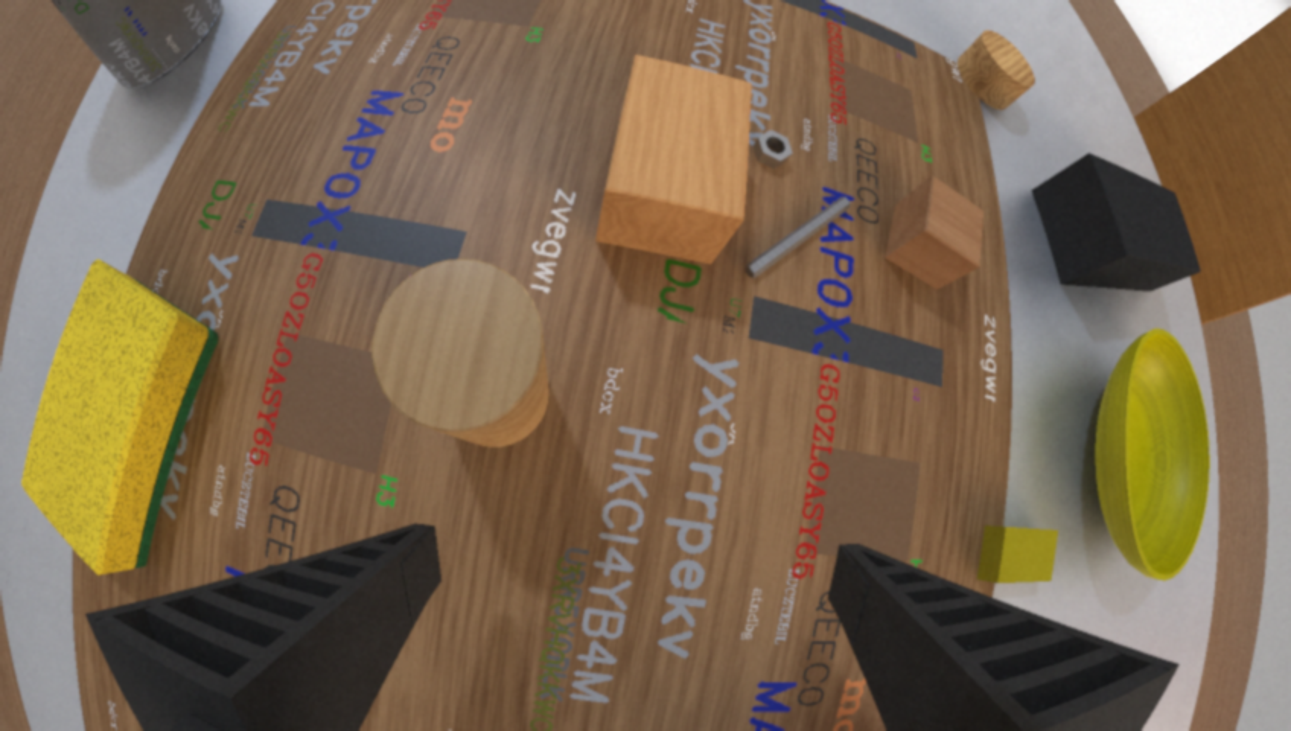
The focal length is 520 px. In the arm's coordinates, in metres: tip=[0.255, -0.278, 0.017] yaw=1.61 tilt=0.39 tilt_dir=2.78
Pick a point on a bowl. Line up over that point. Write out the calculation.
Bowl: at (1153, 456)
Where the gripper would land: (611, 540)
Offset right in the picture: about 0.321 m
Offset up in the picture: about 0.023 m
Picture right, in the arm's axes = (cos(yaw), sin(yaw)) = (cos(1.61), sin(1.61)) = (-0.039, 0.999)
Picture up, in the arm's axes = (-sin(yaw), cos(yaw)) = (-0.999, -0.039)
Move = offset right * picture right + offset up * picture up = 0.321 * (-0.039, 0.999) + 0.023 * (-0.999, -0.039) = (-0.035, 0.320) m
Goal = tip + move = (0.255, -0.278) + (-0.035, 0.320) = (0.220, 0.042) m
Length of the move = sqrt((-0.035)^2 + 0.320^2) = 0.322 m
Lined up before the move (within 0.02 m)? 0.322 >= 0.02, so no
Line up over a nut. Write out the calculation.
Nut: at (774, 143)
Where the gripper would land: (611, 540)
Offset right in the picture: about 0.056 m
Offset up in the picture: about 0.149 m
Picture right, in the arm's axes = (cos(yaw), sin(yaw)) = (cos(1.61), sin(1.61)) = (-0.039, 0.999)
Picture up, in the arm's axes = (-sin(yaw), cos(yaw)) = (-0.999, -0.039)
Move = offset right * picture right + offset up * picture up = 0.056 * (-0.039, 0.999) + 0.149 * (-0.999, -0.039) = (-0.151, 0.050) m
Goal = tip + move = (0.255, -0.278) + (-0.151, 0.050) = (0.104, -0.228) m
Length of the move = sqrt((-0.151)^2 + 0.050^2) = 0.159 m
Lined up before the move (within 0.02 m)? 0.159 >= 0.02, so no
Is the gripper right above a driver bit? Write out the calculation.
Driver bit: at (795, 238)
Where the gripper would land: (611, 540)
Offset right in the picture: about 0.060 m
Offset up in the picture: about 0.106 m
Picture right, in the arm's axes = (cos(yaw), sin(yaw)) = (cos(1.61), sin(1.61)) = (-0.039, 0.999)
Picture up, in the arm's axes = (-sin(yaw), cos(yaw)) = (-0.999, -0.039)
Move = offset right * picture right + offset up * picture up = 0.060 * (-0.039, 0.999) + 0.106 * (-0.999, -0.039) = (-0.108, 0.056) m
Goal = tip + move = (0.255, -0.278) + (-0.108, 0.056) = (0.147, -0.222) m
Length of the move = sqrt((-0.108)^2 + 0.056^2) = 0.122 m
Lined up (within 0.02 m)? 0.122 >= 0.02, so no
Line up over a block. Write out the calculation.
Block: at (678, 162)
Where the gripper would land: (611, 540)
Offset right in the picture: about 0.009 m
Offset up in the picture: about 0.109 m
Picture right, in the arm's axes = (cos(yaw), sin(yaw)) = (cos(1.61), sin(1.61)) = (-0.039, 0.999)
Picture up, in the arm's axes = (-sin(yaw), cos(yaw)) = (-0.999, -0.039)
Move = offset right * picture right + offset up * picture up = 0.009 * (-0.039, 0.999) + 0.109 * (-0.999, -0.039) = (-0.109, 0.005) m
Goal = tip + move = (0.255, -0.278) + (-0.109, 0.005) = (0.146, -0.273) m
Length of the move = sqrt((-0.109)^2 + 0.005^2) = 0.109 m
Lined up before the move (within 0.02 m)? 0.109 >= 0.02, so no
